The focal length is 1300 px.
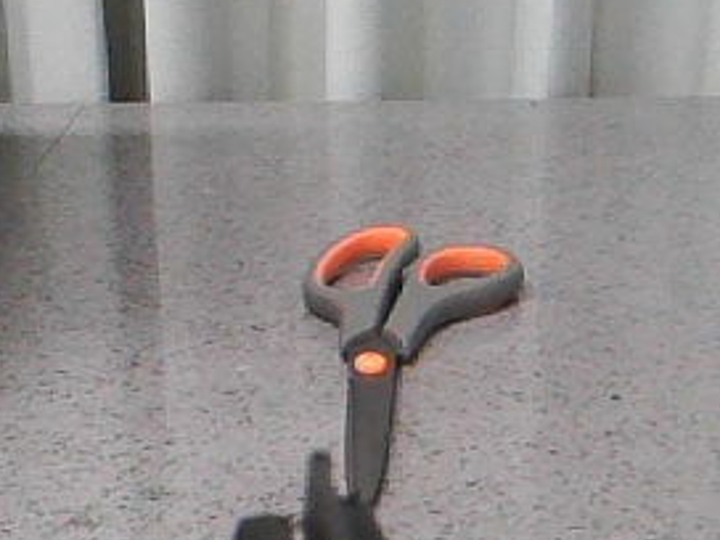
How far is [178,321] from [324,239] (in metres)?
0.104

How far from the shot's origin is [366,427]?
0.381 metres

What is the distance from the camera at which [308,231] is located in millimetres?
555

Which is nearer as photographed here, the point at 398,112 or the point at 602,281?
the point at 602,281

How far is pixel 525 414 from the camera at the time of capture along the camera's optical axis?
0.395 metres

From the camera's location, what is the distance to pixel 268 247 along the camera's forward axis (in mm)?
537

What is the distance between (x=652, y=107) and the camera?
77.0 centimetres

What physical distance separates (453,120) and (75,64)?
0.227 meters

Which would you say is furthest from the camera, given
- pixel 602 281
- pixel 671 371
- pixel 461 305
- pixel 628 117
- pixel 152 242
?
pixel 628 117

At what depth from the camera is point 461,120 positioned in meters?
0.745

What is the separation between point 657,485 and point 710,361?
0.088 metres

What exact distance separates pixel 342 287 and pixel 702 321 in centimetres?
13.0

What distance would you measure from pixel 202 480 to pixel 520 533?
8.7cm

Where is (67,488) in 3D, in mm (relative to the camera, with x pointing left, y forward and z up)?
(79, 351, -59)

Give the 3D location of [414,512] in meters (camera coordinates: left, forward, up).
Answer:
(-0.014, 0.342, -0.063)

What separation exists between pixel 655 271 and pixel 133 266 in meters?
0.204

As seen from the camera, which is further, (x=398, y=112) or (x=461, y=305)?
(x=398, y=112)

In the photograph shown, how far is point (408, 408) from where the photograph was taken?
1.307ft

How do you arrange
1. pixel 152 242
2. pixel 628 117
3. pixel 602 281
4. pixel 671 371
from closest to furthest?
pixel 671 371
pixel 602 281
pixel 152 242
pixel 628 117

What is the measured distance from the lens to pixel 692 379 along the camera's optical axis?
1.371ft

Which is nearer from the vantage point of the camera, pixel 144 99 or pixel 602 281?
pixel 602 281

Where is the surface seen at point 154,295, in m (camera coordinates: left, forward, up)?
(0.077, 0.484, -0.009)

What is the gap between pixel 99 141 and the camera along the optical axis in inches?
27.51
